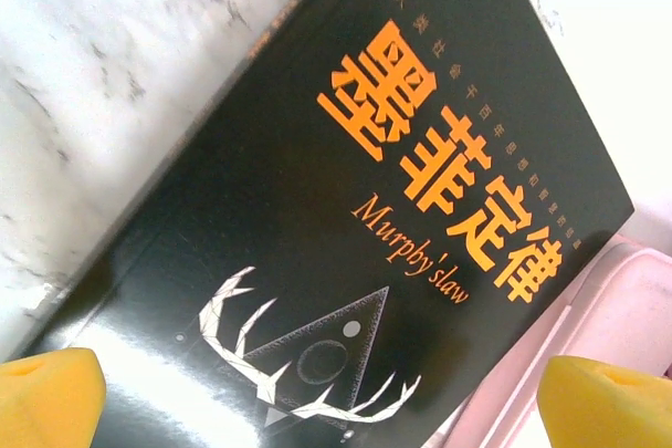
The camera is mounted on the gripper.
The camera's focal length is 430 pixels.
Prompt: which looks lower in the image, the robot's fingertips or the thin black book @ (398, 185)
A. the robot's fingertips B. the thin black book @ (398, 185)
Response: A

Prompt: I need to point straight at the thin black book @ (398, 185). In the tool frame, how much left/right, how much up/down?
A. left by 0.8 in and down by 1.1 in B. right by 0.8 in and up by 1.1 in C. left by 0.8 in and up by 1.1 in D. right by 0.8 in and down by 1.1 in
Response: B

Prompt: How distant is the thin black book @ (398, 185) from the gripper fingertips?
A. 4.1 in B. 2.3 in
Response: B

